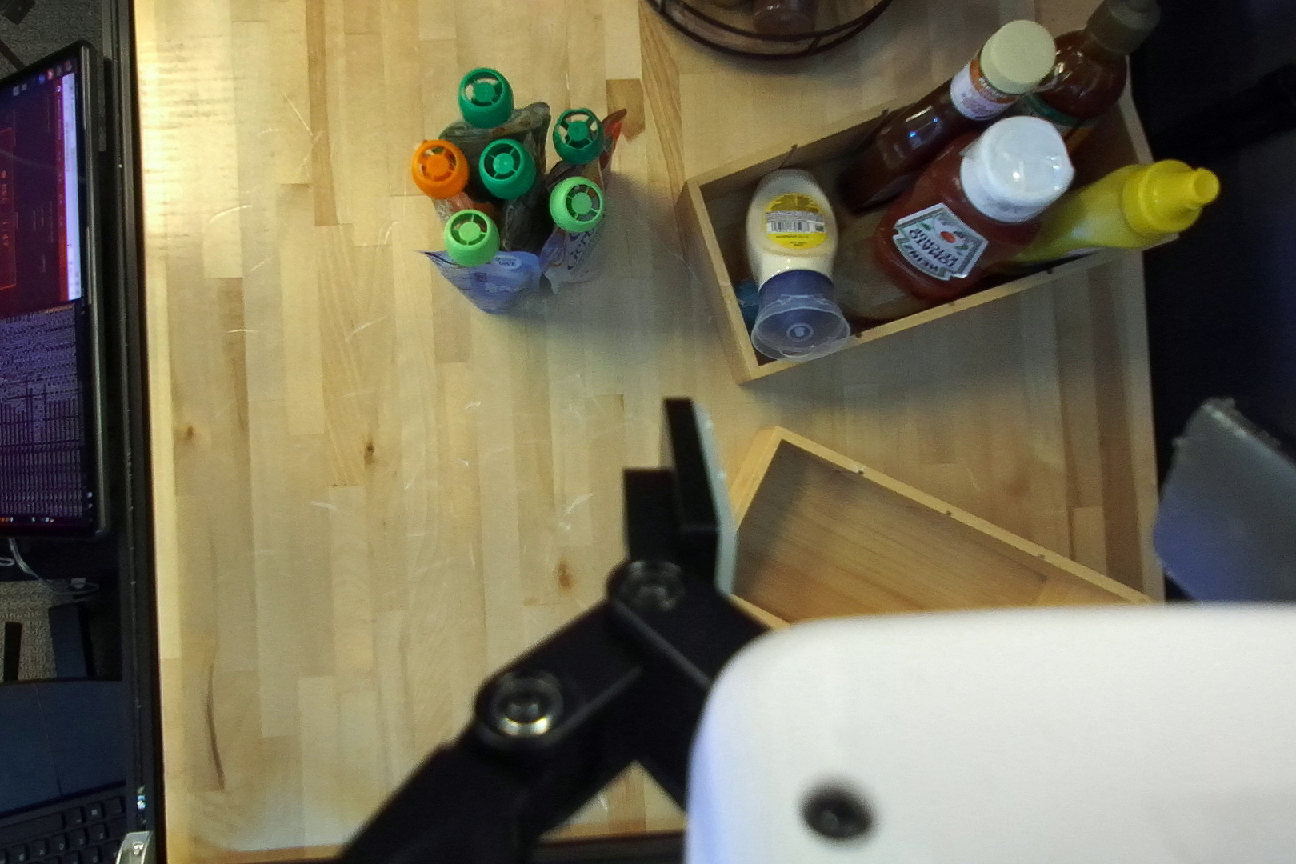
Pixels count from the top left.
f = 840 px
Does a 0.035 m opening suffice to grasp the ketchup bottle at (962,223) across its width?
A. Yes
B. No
B
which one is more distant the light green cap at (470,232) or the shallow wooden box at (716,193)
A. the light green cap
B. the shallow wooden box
B
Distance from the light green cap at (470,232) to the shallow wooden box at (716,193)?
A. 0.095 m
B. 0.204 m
B
